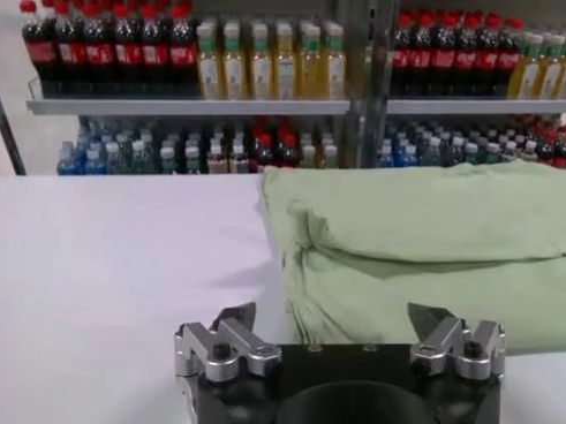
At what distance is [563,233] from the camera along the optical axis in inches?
13.78

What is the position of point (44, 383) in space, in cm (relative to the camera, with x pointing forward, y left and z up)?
(22.2, 13.4, -9.7)

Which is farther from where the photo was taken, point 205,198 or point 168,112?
point 168,112

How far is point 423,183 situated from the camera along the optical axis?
0.444 m

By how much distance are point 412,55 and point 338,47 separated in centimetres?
22.0

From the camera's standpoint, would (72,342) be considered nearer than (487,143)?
Yes

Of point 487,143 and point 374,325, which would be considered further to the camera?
point 487,143

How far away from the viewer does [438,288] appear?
28.4 centimetres

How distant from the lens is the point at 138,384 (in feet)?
0.720

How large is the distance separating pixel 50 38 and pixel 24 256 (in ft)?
3.029

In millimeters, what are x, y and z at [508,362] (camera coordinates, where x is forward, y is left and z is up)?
(222, -140, -93)

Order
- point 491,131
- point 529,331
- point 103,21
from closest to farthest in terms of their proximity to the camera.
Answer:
point 529,331, point 103,21, point 491,131

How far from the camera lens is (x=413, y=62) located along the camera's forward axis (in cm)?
109.8

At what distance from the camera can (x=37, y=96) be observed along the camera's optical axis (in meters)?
1.083

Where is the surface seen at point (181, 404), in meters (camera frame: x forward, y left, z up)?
(0.208, 0.055, -0.105)

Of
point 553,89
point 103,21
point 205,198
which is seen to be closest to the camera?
point 205,198

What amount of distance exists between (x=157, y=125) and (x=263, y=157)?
41.9cm

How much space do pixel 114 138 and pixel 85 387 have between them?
118.5 cm

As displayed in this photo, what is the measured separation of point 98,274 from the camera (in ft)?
1.003

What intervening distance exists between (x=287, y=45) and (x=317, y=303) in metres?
0.948

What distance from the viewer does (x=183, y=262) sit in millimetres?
318

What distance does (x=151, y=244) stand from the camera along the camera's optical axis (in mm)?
340
